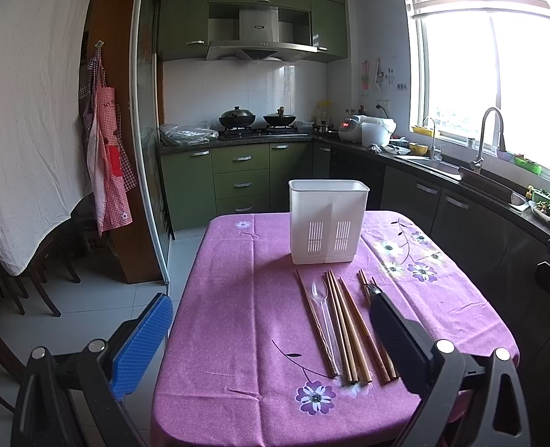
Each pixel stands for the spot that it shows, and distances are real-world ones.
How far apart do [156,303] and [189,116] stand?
232.1cm

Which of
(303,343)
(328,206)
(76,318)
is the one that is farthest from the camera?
(76,318)

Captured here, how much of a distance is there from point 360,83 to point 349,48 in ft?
1.297

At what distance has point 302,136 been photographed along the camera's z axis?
6.373 feet

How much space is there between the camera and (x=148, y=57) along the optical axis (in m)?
1.260

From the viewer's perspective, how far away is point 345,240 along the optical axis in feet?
1.483

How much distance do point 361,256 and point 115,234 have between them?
4.476 feet

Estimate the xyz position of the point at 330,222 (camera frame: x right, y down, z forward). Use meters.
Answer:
(0.102, -0.002, 0.430)

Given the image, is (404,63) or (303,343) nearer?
(303,343)

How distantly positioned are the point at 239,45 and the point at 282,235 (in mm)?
1787

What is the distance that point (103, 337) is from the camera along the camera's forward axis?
98.1 cm

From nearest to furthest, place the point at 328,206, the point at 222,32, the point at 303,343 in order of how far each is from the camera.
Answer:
the point at 303,343 → the point at 328,206 → the point at 222,32

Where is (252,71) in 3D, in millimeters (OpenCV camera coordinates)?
(-212, -1512, 2040)

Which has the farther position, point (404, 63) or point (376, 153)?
point (404, 63)

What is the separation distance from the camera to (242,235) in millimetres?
581

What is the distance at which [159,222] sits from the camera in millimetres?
1500

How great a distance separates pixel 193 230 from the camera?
200.5cm

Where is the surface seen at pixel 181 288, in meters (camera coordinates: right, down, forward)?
(-0.600, 0.419, 1.421)

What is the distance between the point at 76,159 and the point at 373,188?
167.7cm

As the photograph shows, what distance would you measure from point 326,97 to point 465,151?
5.519 feet

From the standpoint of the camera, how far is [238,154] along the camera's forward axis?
1.833 metres

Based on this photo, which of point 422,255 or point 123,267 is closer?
point 422,255

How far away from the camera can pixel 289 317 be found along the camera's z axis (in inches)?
13.84
